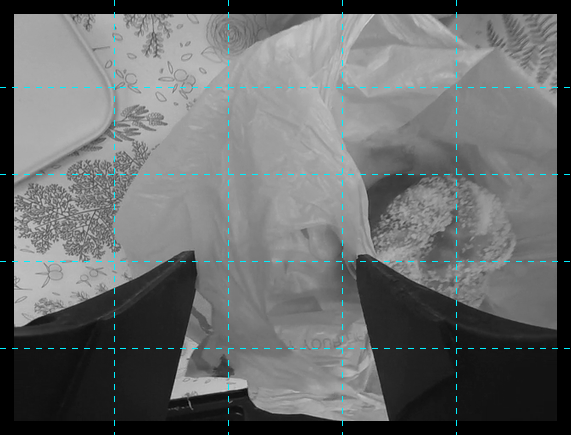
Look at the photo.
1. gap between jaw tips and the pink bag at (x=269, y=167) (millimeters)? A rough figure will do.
42
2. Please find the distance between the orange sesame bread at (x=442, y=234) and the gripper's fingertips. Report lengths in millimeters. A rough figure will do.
175
